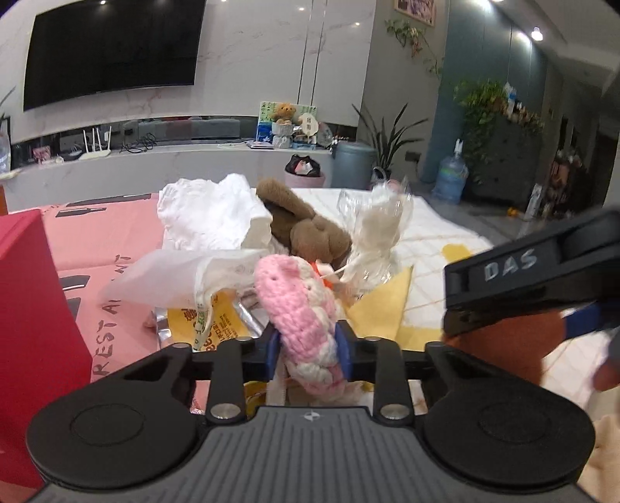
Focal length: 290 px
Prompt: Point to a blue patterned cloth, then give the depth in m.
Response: no blue patterned cloth in view

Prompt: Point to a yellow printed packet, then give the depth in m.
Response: [217, 325], 0.20 m

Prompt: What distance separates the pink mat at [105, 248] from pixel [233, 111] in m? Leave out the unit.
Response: 1.62

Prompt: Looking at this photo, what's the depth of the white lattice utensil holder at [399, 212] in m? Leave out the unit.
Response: can't see any white lattice utensil holder

